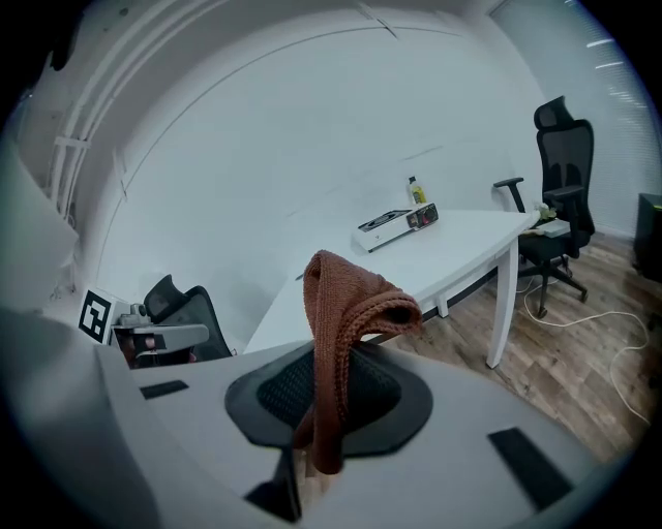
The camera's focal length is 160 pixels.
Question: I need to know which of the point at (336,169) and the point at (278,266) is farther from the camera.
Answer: point at (278,266)

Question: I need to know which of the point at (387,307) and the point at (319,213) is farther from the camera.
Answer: point at (319,213)

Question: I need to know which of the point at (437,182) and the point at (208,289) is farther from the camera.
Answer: point at (208,289)

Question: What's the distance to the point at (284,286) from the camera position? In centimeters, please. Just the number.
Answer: 77

